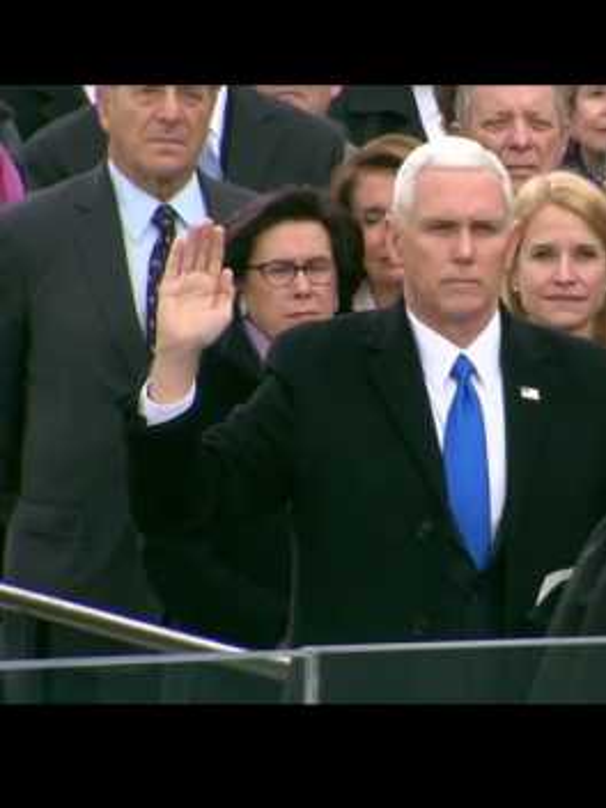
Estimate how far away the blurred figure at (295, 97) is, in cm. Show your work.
Opposite edges: (256, 89), (343, 89)
Actual span ≈ 30.7 cm
Span in the image = 343 − 256 = 87 px
Focal length ≈ 7200 px
Distance from the camera = focal length × actual span / span in the image = 7200 × 30.7 / 87 = 2540.7 cm
